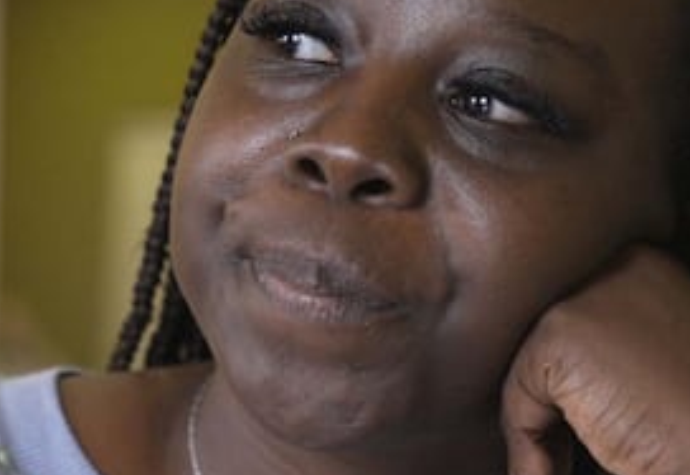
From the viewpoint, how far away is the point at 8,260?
956 centimetres

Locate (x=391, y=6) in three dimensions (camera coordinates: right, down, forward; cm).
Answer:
(2, -12, 112)

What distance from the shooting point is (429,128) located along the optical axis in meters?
1.10

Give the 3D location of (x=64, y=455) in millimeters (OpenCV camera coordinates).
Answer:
(-156, 121, 1224)

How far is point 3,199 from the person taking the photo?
956 centimetres

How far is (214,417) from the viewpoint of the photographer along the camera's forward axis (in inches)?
49.2

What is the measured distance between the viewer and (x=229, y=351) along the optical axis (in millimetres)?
1124

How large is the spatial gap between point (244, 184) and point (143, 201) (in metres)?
8.07

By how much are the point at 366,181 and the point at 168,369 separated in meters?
0.29

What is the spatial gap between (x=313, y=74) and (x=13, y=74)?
8505 millimetres

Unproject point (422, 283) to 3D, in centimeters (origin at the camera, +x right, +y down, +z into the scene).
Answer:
(4, 2, 107)

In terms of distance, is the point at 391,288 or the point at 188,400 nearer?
the point at 391,288

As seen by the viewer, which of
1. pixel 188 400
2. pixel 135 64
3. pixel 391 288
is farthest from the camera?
pixel 135 64

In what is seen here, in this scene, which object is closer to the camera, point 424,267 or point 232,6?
point 424,267

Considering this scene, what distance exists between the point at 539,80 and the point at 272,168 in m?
0.14

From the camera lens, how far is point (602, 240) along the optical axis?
117 cm

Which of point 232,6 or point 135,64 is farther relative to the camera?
point 135,64

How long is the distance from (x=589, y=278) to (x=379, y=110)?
0.53ft

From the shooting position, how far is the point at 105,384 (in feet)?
4.25

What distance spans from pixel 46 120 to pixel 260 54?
27.5 feet

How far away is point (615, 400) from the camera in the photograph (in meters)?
1.18

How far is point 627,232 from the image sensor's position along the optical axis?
3.90 ft

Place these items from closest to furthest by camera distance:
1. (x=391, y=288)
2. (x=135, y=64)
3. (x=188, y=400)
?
(x=391, y=288), (x=188, y=400), (x=135, y=64)
